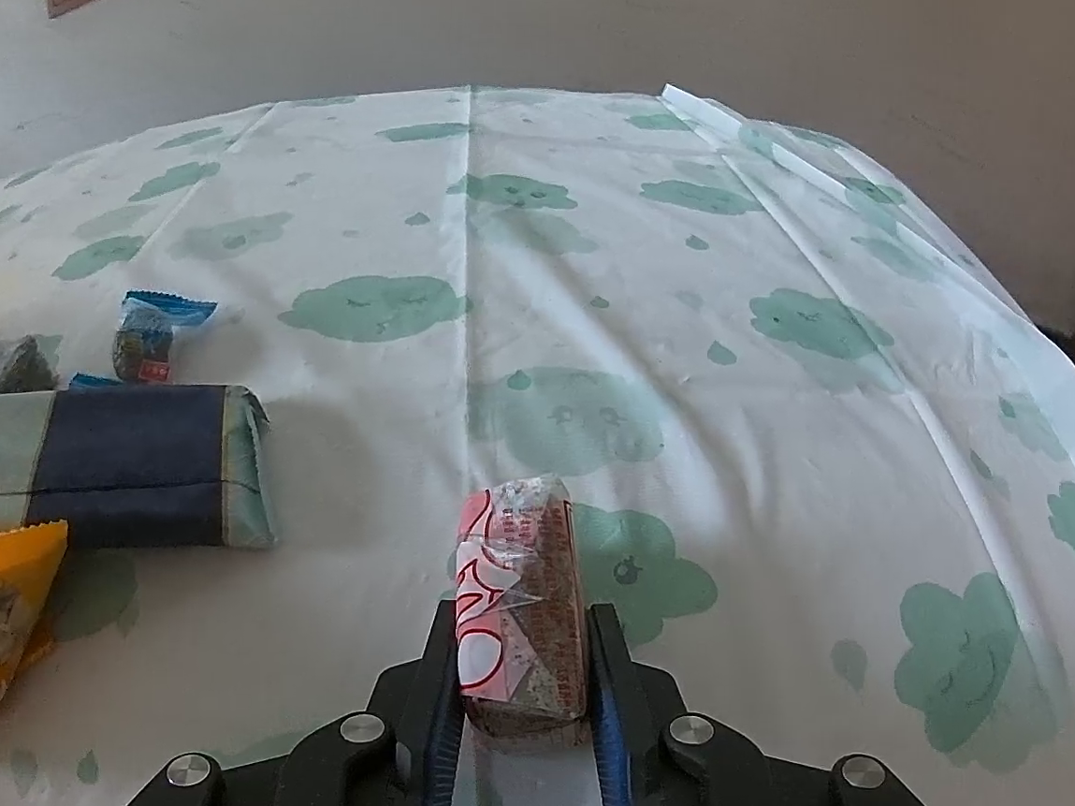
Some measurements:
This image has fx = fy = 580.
Interpolating halfway from the brown bar @ x=526, y=594 toward the blue pouch @ x=95, y=468, is the new point to the left or right of where you started?
(A) right
(B) left
B
To tow the blue pouch @ x=95, y=468 toward the nearer side edge of the picture, do you pull it left?
(A) yes
(B) no
A
If this photo were rotated 180 degrees, which would then sit nearer the top edge, the brown bar @ x=526, y=594 or the blue pouch @ x=95, y=468?
(A) the blue pouch
(B) the brown bar
B
